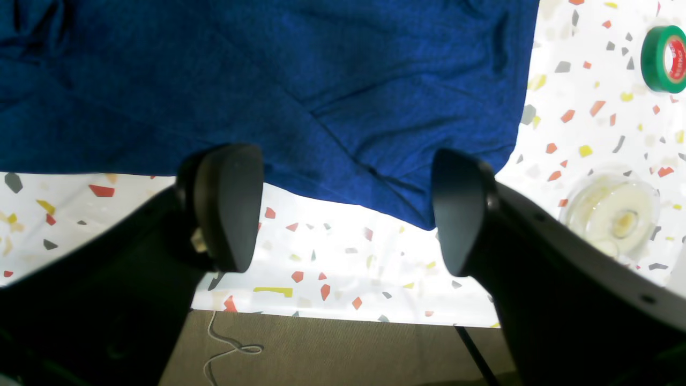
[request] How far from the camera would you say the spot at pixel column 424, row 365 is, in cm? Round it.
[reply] 127 cm
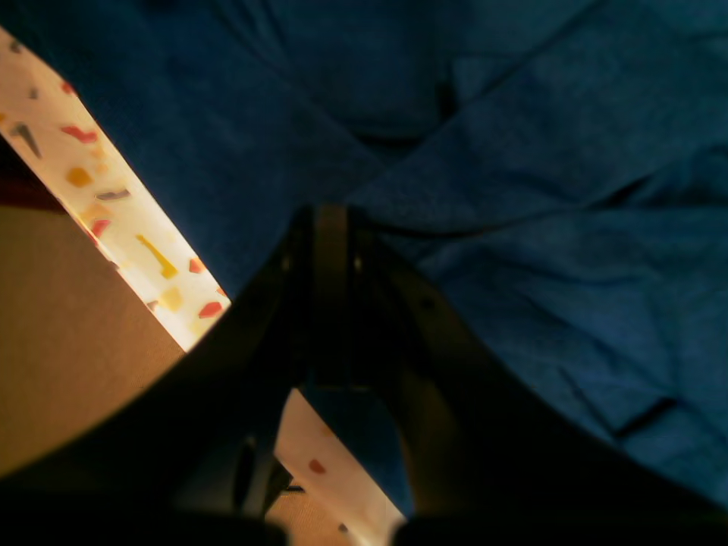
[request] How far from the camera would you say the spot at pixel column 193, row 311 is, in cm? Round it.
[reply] 19 cm
